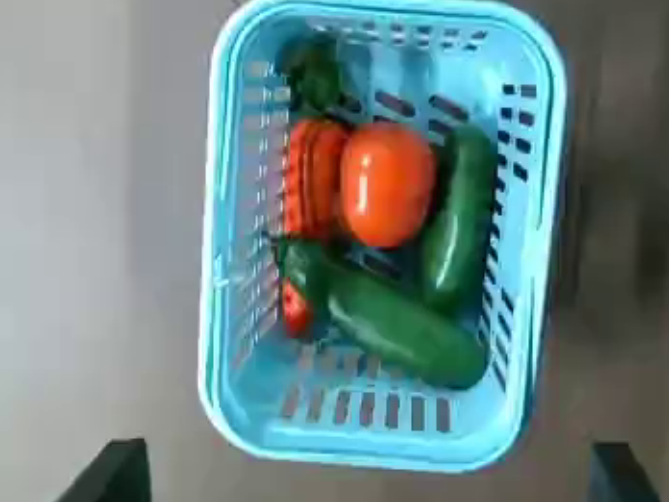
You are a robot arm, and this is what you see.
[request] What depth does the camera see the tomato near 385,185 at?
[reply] 49.9 cm.
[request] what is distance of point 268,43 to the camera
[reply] 45.5 cm.
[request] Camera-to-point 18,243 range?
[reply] 61.3 cm.
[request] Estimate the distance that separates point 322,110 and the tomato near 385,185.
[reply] 8.7 cm.
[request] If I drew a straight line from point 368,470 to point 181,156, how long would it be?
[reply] 29.4 cm.
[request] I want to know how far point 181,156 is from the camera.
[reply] 58.3 cm.
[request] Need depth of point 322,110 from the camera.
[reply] 54.6 cm.
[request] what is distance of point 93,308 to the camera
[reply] 61.9 cm.
